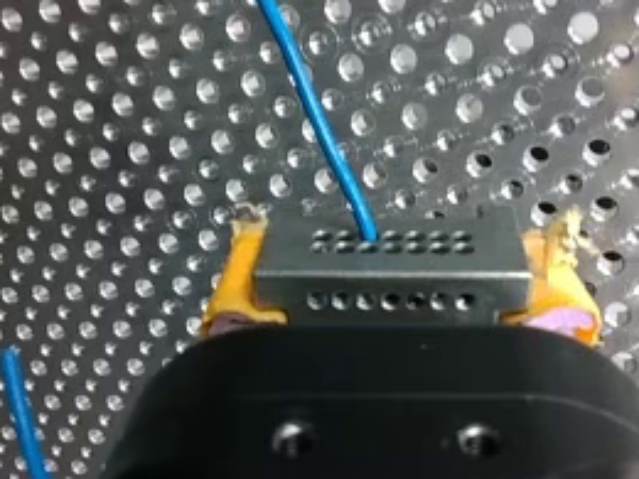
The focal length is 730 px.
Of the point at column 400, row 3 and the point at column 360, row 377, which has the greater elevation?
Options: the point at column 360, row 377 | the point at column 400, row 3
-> the point at column 360, row 377
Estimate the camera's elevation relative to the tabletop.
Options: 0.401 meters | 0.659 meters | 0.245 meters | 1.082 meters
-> 0.245 meters
